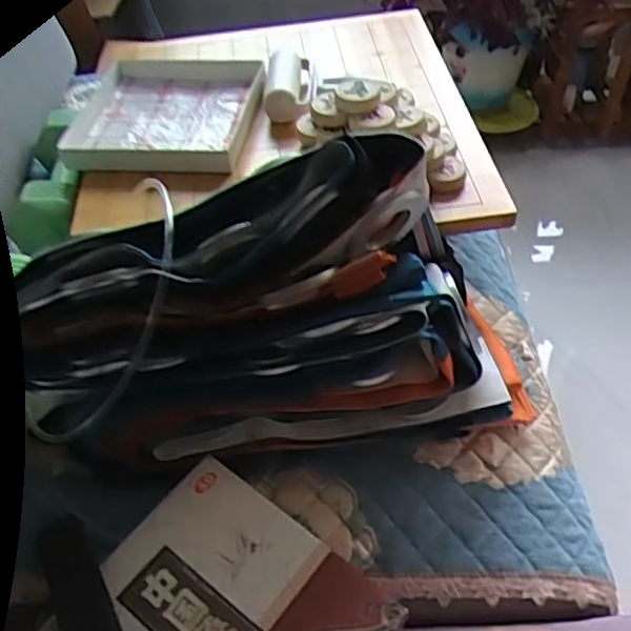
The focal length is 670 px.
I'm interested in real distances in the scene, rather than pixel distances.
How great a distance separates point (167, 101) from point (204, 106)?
48 millimetres

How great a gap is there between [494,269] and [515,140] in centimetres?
99.5

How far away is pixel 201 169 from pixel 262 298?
27.5cm

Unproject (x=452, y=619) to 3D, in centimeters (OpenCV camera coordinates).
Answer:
(11.1, 24.5, 54.0)

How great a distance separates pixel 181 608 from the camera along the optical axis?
48.4 centimetres

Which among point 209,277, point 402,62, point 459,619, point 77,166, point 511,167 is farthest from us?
point 511,167

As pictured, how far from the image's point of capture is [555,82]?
1652 mm

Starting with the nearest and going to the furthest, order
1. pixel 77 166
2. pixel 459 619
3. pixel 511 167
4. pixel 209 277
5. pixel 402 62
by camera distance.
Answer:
pixel 209 277
pixel 459 619
pixel 77 166
pixel 402 62
pixel 511 167

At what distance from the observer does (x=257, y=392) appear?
1.762 ft

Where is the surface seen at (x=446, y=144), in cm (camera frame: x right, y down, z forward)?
(13.7, -17.9, 70.2)

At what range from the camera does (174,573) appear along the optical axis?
499mm

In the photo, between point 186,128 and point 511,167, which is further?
point 511,167

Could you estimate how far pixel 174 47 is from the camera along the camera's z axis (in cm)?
89.9

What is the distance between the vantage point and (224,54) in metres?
0.85

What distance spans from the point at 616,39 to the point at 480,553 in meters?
1.47

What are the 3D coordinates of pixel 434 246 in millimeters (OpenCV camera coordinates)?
(110, -63, 617)

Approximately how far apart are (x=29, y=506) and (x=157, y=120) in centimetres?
46.1

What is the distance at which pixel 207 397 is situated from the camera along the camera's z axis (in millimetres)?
536

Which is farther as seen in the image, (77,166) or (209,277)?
(77,166)

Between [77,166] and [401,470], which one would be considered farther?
[77,166]

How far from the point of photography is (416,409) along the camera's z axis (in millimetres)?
561

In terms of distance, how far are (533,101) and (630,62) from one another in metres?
0.25

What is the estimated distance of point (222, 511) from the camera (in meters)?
0.53
